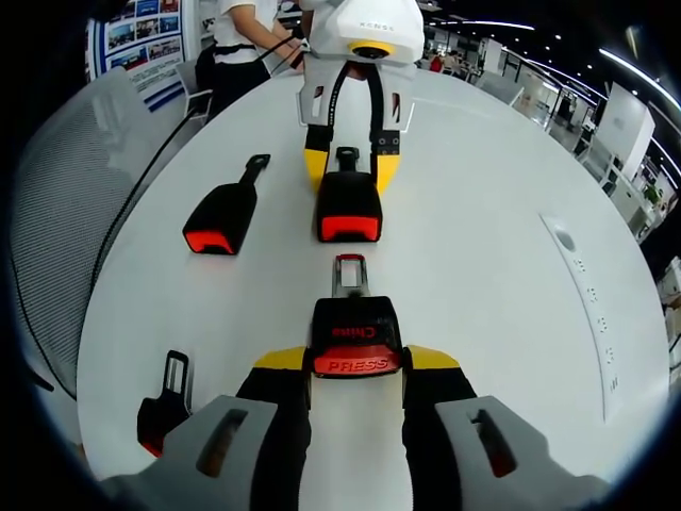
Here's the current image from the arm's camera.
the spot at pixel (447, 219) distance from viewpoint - 8.0 in
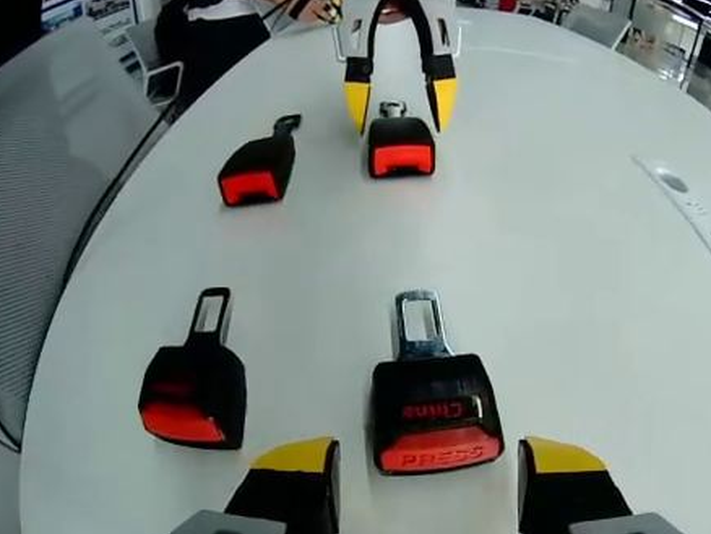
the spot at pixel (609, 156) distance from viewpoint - 10.7 in
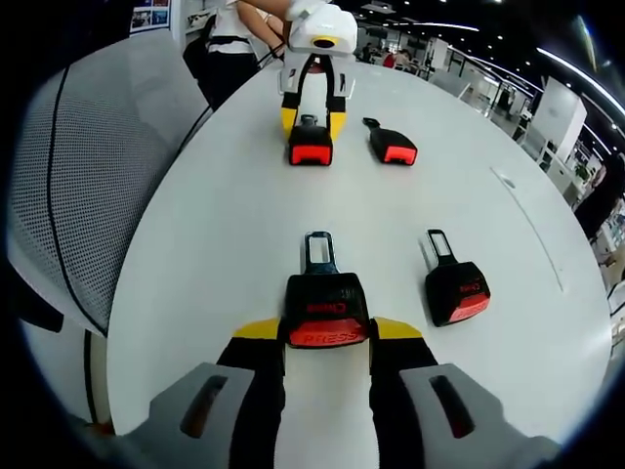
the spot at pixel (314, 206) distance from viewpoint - 7.7 in
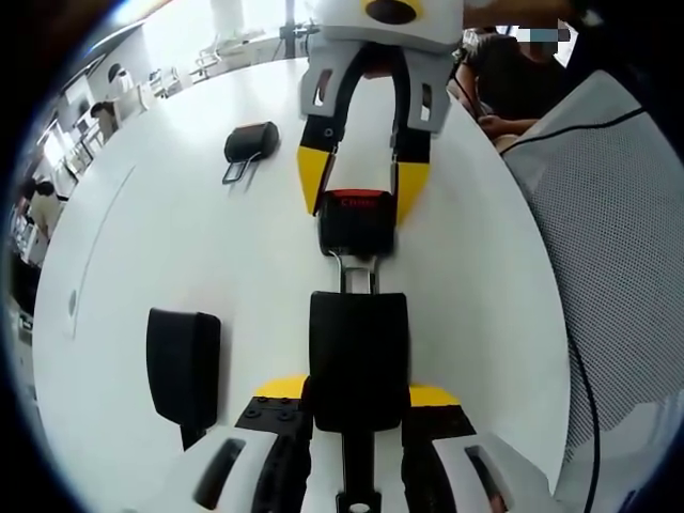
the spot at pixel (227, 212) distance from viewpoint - 6.4 in
